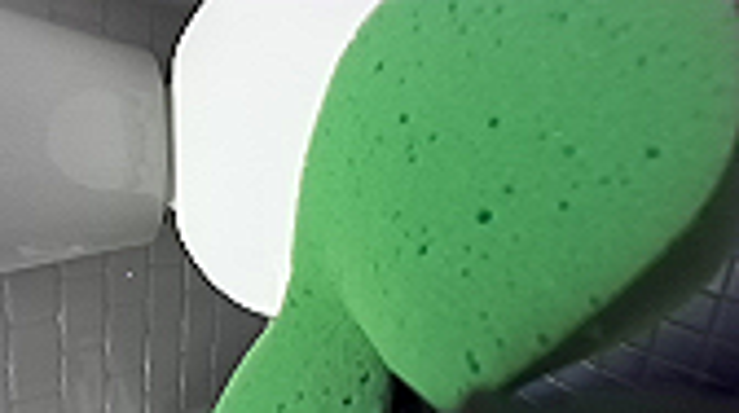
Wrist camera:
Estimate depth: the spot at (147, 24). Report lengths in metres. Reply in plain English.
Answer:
The spot at (147, 24) sits about 0.718 meters away.
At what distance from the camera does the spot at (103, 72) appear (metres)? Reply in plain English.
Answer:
Roughly 0.560 meters.
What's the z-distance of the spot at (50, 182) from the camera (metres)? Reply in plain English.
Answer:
It's 0.522 meters away.
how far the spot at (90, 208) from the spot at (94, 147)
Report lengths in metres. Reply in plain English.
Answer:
About 0.093 meters.
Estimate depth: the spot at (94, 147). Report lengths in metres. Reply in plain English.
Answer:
Looks like 0.551 meters.
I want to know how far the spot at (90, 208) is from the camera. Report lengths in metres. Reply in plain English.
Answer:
0.569 meters or so.
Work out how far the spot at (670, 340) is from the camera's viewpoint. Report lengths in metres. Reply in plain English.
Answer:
I'd estimate 0.493 meters.
